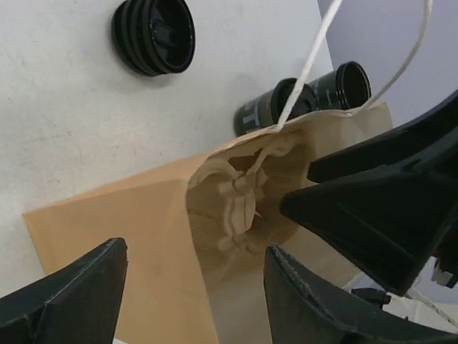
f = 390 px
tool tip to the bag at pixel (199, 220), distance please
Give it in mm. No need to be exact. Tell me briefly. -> Looks like 152 mm.
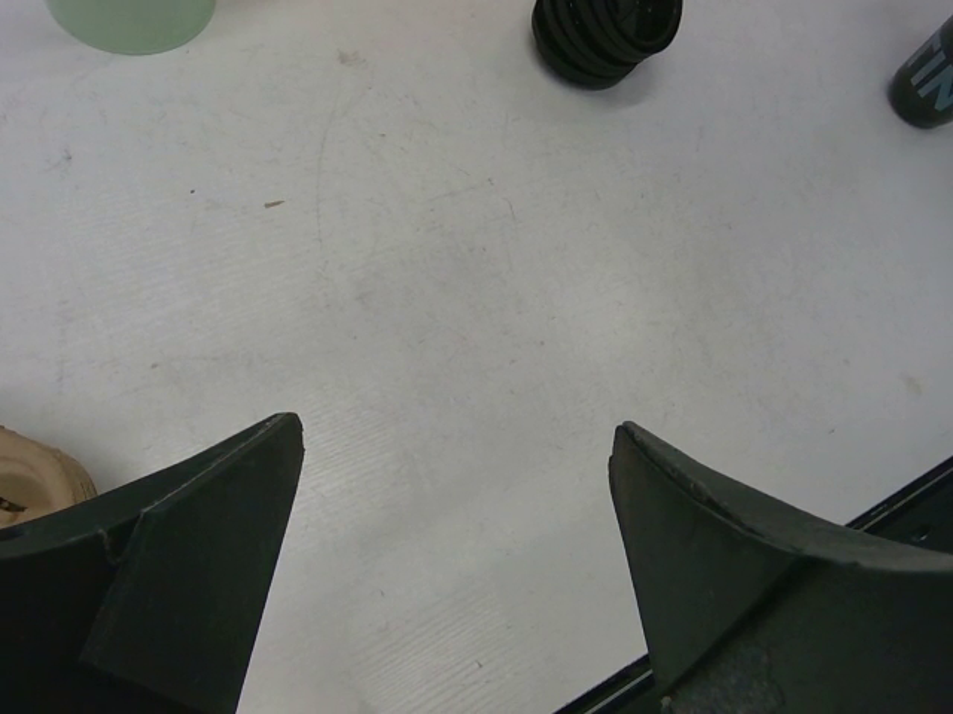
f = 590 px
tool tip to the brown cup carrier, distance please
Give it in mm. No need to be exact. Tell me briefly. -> Looks like 210 mm.
